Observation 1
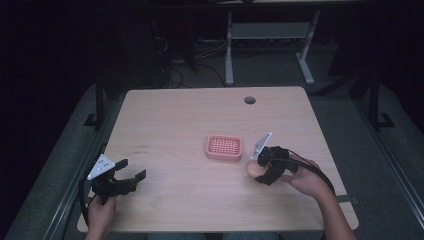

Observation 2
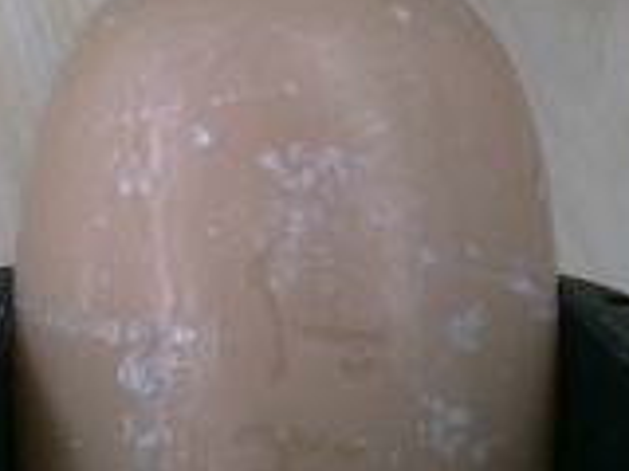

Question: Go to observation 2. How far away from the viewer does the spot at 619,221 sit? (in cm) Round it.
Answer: 17 cm

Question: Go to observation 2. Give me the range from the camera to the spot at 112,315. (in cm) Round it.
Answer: 7 cm

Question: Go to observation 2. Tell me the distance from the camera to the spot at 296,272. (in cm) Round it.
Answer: 7 cm

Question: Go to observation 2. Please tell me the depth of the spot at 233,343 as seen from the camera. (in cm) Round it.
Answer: 7 cm

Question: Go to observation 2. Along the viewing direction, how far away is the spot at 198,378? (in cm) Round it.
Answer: 7 cm

